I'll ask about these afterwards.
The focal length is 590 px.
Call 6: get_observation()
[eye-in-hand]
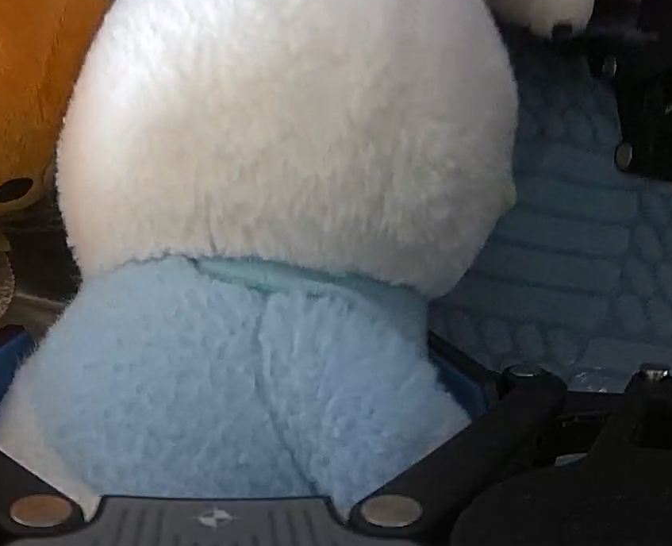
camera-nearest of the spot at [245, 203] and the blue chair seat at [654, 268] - the spot at [245, 203]
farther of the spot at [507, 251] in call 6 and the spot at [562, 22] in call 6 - the spot at [507, 251] in call 6
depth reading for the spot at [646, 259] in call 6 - 6.9 inches
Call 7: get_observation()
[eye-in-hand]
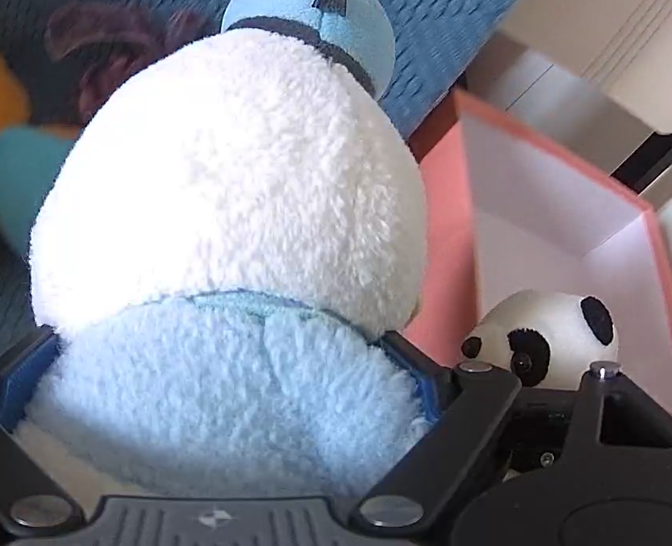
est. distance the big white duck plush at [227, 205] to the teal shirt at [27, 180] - 12.1 inches
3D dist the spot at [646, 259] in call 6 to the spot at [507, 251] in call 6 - 1.9 inches
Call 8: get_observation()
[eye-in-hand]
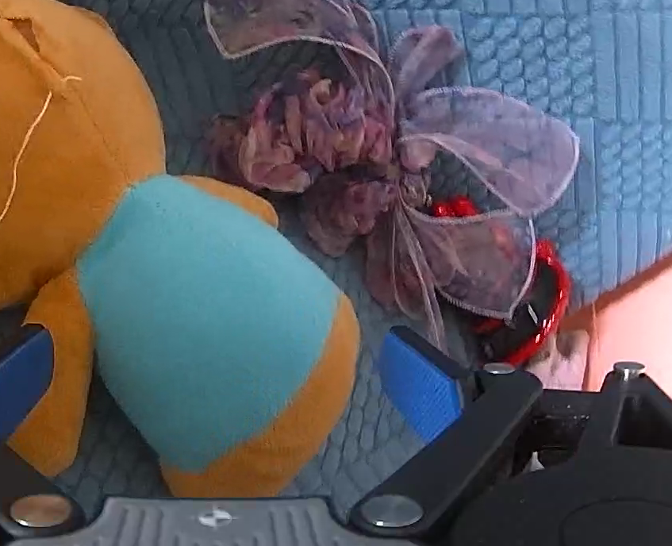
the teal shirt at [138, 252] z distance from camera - 7.2 inches
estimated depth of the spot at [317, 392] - 7.8 inches
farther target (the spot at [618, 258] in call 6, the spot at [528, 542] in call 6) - the spot at [618, 258] in call 6
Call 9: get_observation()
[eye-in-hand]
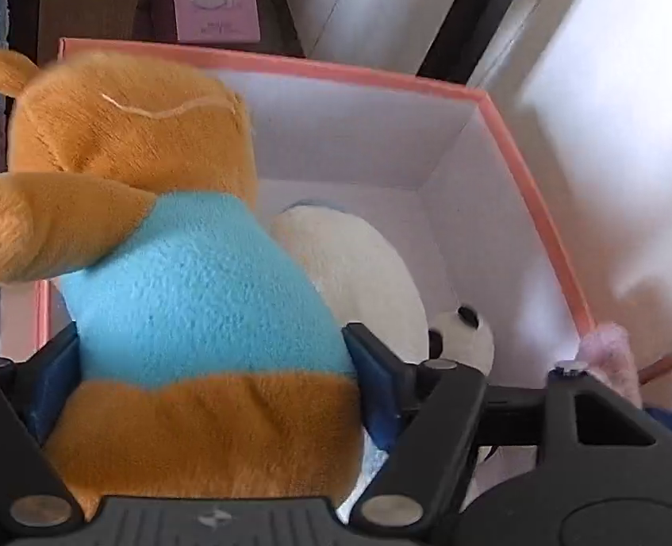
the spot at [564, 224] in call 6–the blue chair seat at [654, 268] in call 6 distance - 1.4 inches
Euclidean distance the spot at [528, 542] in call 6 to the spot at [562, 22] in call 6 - 5.9 inches
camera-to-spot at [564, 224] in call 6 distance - 7.2 inches
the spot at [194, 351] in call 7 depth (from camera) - 4.0 inches
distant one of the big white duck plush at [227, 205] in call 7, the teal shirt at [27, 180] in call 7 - the teal shirt
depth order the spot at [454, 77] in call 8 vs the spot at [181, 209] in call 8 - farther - the spot at [454, 77] in call 8
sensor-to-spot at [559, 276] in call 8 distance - 13.7 inches
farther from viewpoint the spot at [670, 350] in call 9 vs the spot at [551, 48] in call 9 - the spot at [551, 48] in call 9
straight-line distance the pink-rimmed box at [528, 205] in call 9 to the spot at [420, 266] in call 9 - 4.2 inches
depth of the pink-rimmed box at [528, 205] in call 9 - 16.2 inches
